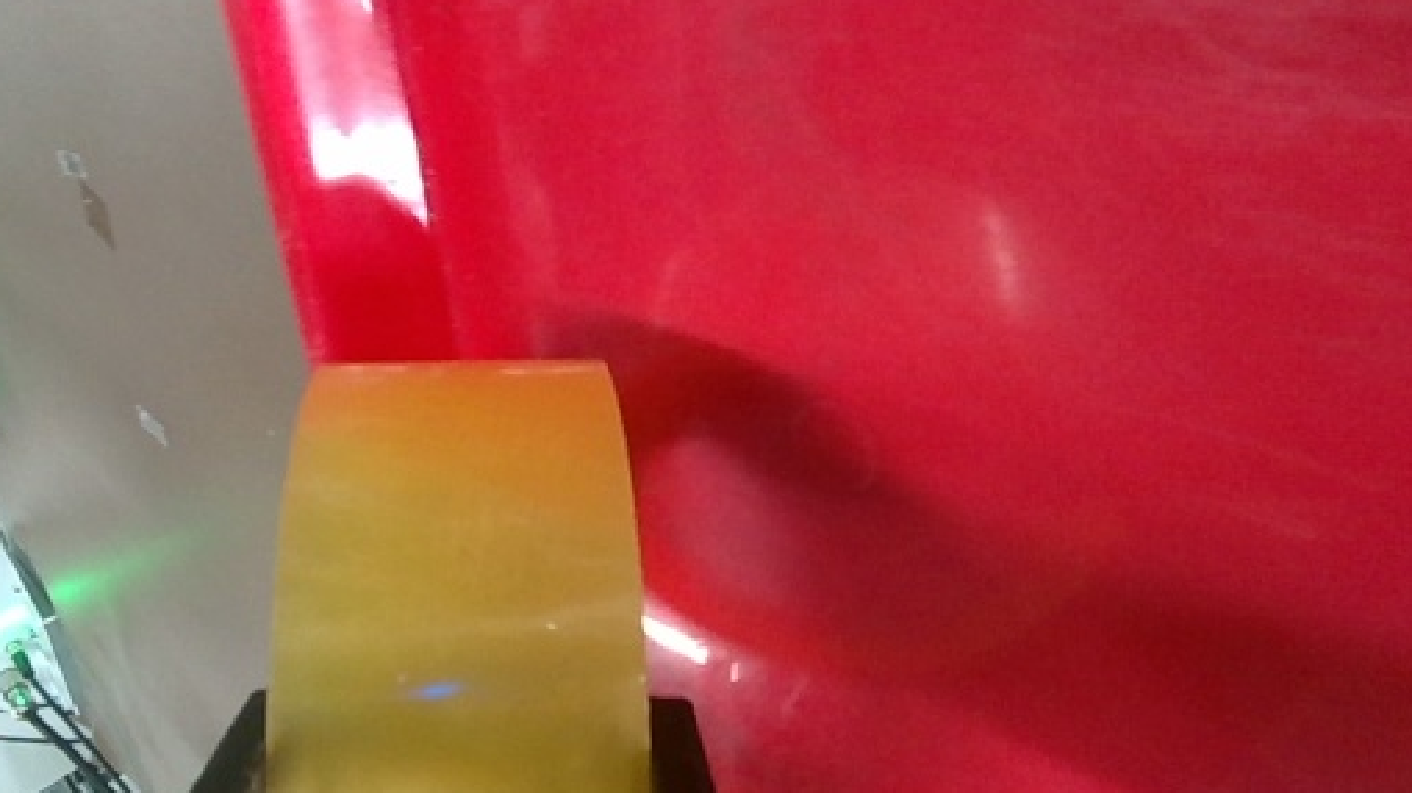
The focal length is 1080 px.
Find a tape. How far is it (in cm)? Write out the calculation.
Location: (459, 664)
Edges: (271, 699), (645, 690)
Apparent size = √((645 - 271)² + (699 - 690)²) = 374 px
Real size ≈ 4.9 cm
Depth = focal length · real size / apparent size = 1080 · 4.9 / 374 = 14.1 cm
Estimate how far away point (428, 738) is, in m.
0.139
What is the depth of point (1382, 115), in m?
0.107
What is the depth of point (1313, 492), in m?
0.125
